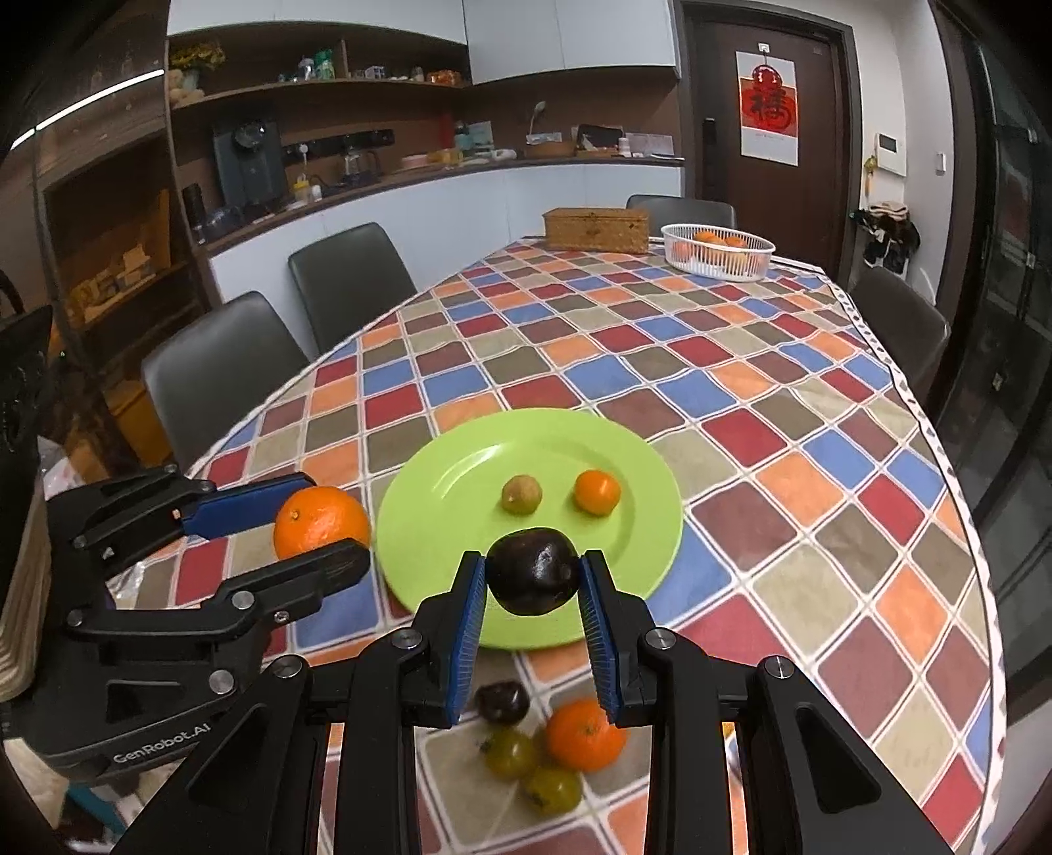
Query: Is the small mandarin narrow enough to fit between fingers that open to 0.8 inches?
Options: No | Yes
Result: No
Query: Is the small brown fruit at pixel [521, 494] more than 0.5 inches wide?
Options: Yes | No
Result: Yes
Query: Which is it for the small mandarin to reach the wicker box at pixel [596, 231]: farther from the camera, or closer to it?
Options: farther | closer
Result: farther
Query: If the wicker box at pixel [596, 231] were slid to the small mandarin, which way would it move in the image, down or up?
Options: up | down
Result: down
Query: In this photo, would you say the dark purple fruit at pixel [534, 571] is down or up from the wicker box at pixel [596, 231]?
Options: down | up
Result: down
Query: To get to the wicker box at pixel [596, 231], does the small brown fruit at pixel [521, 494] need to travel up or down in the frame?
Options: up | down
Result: up
